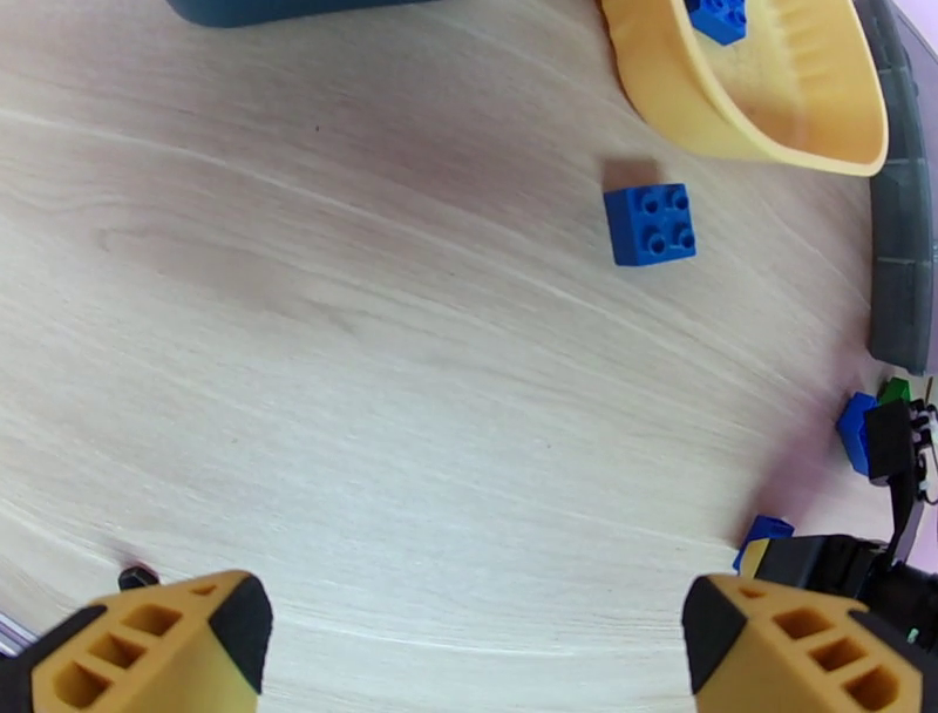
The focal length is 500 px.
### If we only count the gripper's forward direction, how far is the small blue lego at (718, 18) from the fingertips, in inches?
~6.6 inches

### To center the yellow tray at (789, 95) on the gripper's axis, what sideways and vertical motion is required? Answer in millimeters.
right 186 millimeters / up 132 millimeters

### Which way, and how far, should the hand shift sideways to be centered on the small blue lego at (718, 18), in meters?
right 0.118 meters

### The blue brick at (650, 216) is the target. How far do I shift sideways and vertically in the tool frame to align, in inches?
right 2.7 inches / up 2.2 inches

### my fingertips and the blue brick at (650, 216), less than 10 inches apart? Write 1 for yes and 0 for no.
1

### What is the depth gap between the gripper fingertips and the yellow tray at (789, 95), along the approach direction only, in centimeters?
~19.8 centimeters

